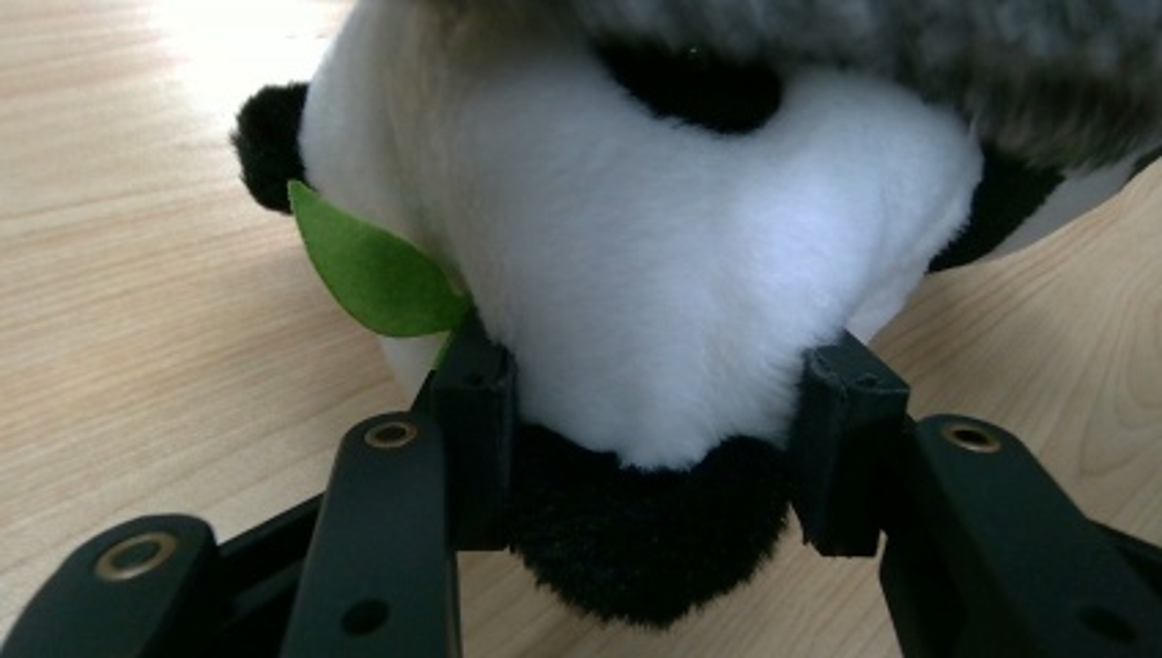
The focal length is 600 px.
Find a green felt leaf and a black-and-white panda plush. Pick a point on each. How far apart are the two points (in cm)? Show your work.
Green felt leaf: at (390, 283), depth ~ 11.9 cm
Black-and-white panda plush: at (689, 174), depth ~ 8.4 cm
Difference across the image ~ 5.5 cm
Depth difference = 11.9 - 8.4 = 3.5 cm
Straight-line distance = sqrt(difference across the image**2 + depth difference**2) = sqrt(5.5**2 + 3.5**2) = 6.5 cm
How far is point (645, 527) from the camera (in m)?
0.086
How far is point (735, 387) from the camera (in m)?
0.090
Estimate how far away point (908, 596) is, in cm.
6.9
